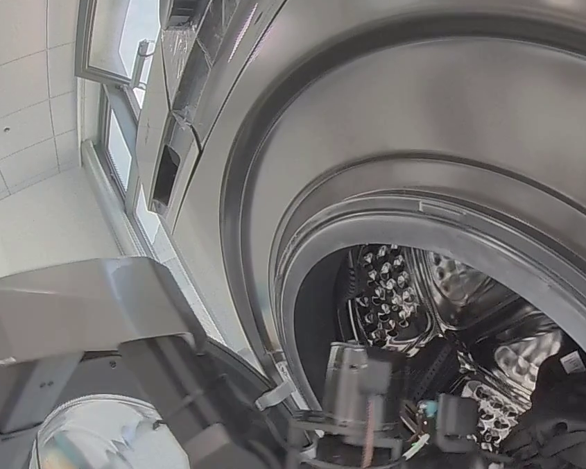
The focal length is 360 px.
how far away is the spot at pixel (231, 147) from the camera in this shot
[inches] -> 9.6 inches
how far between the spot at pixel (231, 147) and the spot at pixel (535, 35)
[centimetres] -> 18.9 centimetres
